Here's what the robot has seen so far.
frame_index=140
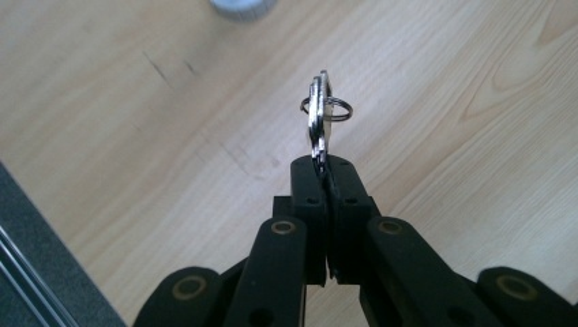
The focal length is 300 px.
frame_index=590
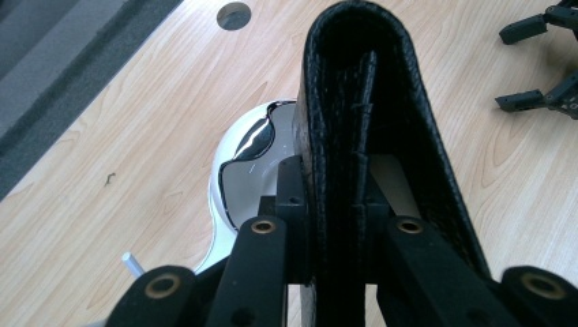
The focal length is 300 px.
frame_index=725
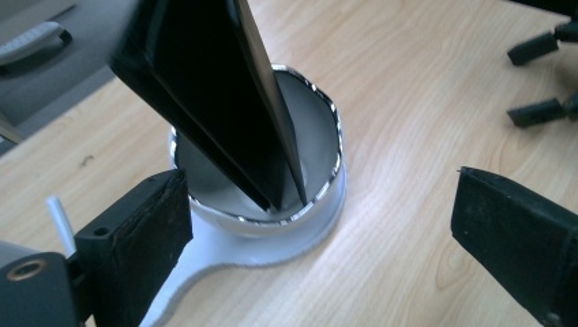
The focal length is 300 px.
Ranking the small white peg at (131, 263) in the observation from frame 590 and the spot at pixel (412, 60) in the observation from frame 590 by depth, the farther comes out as the small white peg at (131, 263) in the observation from frame 590.
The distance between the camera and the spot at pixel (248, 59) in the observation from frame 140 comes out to 23 cm.
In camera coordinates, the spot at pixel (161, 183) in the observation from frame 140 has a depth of 23 cm.
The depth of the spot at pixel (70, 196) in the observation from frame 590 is 36 cm.
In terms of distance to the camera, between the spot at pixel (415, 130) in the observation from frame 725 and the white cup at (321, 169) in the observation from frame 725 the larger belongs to the spot at pixel (415, 130) in the observation from frame 725.
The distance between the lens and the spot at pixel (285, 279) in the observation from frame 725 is 25 cm.
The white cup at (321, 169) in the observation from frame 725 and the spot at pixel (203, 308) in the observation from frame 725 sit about 16 cm from each other.
